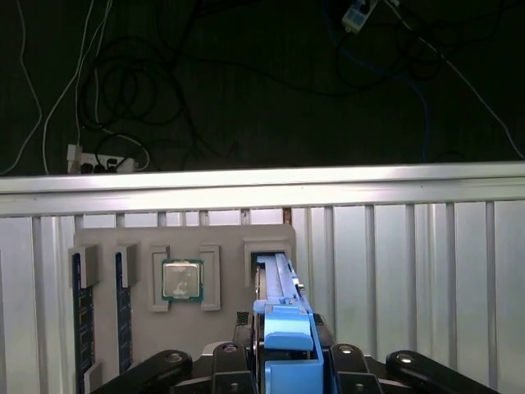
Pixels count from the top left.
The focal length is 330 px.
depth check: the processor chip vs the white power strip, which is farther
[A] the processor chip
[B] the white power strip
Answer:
B
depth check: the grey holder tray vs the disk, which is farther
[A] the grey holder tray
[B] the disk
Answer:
A
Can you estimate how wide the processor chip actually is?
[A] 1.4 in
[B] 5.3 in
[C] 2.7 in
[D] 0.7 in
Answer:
A
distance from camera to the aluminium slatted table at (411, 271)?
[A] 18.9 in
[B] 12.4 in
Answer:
B
